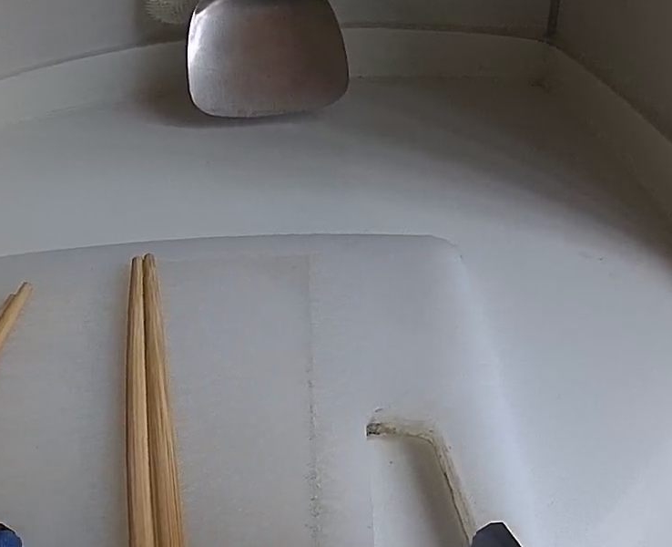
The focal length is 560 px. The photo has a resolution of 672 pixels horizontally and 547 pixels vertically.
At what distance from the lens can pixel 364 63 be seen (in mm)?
394

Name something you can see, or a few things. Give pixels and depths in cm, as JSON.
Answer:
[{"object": "white cutting board", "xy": [271, 406], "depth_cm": 15.9}, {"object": "metal spatula", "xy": [267, 41], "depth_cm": 30.6}]

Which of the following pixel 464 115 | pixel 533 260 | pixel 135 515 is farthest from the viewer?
pixel 464 115

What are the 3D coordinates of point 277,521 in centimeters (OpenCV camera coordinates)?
(-1.4, 6.2, 13.1)

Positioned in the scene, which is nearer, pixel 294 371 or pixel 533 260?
pixel 294 371

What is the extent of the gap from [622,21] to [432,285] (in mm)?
256

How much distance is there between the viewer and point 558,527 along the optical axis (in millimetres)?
141

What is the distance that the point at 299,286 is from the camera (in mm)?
200

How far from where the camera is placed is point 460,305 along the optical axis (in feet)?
0.645

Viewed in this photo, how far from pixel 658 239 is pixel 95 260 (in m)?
0.271

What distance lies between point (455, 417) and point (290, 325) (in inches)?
2.43

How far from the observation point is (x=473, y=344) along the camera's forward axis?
183 mm

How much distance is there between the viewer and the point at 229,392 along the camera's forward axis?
162 mm

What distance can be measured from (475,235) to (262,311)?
10.9 cm

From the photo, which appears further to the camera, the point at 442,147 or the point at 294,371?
the point at 442,147

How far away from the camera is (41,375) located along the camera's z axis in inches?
6.48

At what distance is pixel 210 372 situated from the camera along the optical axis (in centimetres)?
16.8

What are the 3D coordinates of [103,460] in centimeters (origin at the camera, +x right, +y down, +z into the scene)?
(-6.5, 5.2, 14.1)
